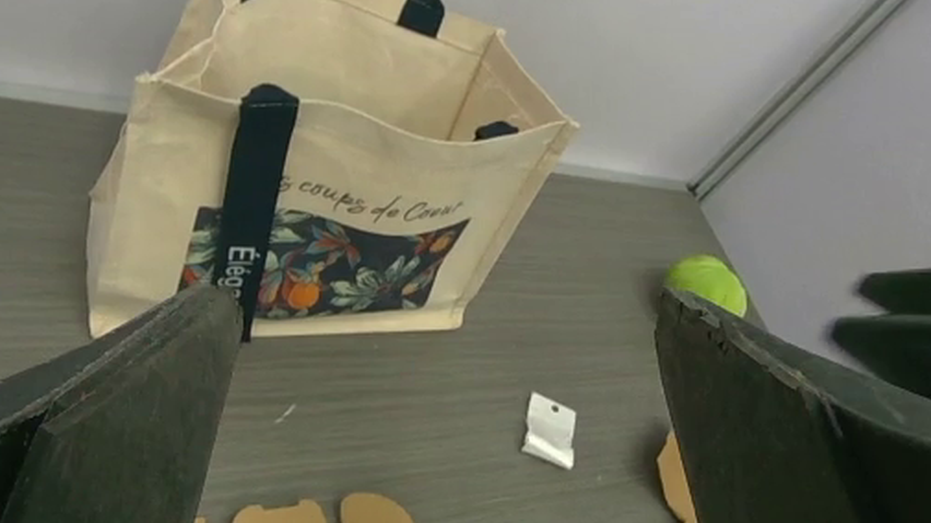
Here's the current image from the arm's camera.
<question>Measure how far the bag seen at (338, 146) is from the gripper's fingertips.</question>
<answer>I'd put it at 35.5 centimeters.</answer>
